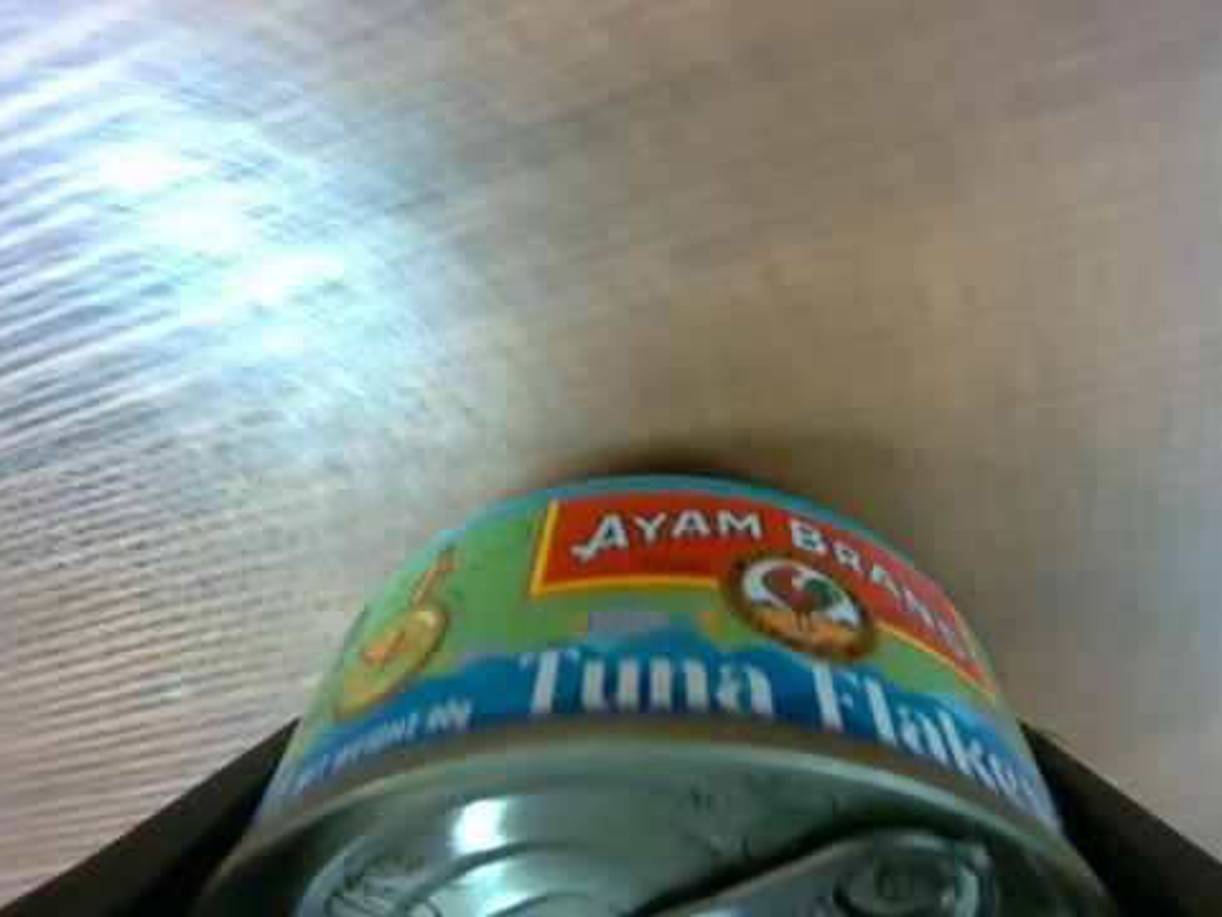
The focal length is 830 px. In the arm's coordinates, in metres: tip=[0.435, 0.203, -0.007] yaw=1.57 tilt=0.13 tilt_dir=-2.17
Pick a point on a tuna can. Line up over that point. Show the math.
Tuna can: at (660, 714)
Where the gripper would land: (665, 726)
Offset right in the image ≈ 0.003 m
Offset up in the image ≈ 0.029 m
Image right, in the arm's axes = (cos(yaw), sin(yaw)) = (cos(1.57), sin(1.57)) = (0.001, 1.000)
Image up, in the arm's axes = (-sin(yaw), cos(yaw)) = (-1.000, 0.001)
Move = offset right * image right + offset up * image up = 0.003 * (0.001, 1.000) + 0.029 * (-1.000, 0.001) = (-0.029, 0.003) m
Goal = tip + move = (0.435, 0.203) + (-0.029, 0.003) = (0.406, 0.206) m
Length of the move = sqrt((-0.029)^2 + 0.003^2) = 0.029 m
Lined up already (within 0.02 m)? 0.029 >= 0.02, so no
